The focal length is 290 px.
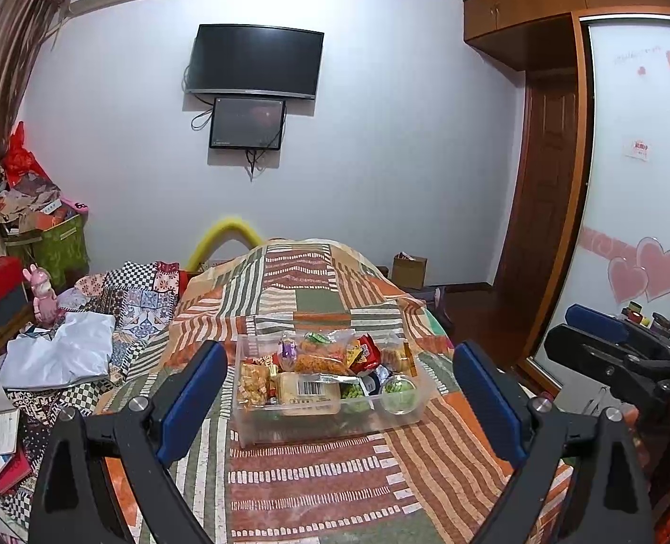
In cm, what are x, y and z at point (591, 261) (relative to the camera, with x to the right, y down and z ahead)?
(119.5, -3.5, 96.7)

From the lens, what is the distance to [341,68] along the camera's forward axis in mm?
1431

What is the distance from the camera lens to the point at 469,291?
2.351 metres

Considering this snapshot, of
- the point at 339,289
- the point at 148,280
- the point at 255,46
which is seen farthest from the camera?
the point at 255,46

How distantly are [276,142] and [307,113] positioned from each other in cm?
26.6

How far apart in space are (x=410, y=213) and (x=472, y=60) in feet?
4.402

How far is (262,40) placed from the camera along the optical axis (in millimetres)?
1192

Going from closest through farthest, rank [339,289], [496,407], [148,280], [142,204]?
[496,407] < [339,289] < [148,280] < [142,204]

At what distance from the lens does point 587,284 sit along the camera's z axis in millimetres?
988

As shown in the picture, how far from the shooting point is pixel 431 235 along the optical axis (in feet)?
6.741

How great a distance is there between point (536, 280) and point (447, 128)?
1314mm

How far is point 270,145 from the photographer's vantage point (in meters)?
1.442

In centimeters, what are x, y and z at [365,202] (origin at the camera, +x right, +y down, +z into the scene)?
(19.5, -44.3, 180.7)

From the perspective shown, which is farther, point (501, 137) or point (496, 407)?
point (501, 137)

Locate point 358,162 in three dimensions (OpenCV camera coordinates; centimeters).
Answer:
(14.1, -66.8, 169.6)

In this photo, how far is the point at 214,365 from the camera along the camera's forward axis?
9.9cm

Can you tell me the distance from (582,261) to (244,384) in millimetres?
1483

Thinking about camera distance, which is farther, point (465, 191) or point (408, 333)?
point (465, 191)

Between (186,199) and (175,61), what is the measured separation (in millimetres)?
843

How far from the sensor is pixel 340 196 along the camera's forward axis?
174.8cm

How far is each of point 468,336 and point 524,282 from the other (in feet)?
2.375

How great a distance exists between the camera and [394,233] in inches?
77.07

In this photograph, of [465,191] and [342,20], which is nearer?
[342,20]
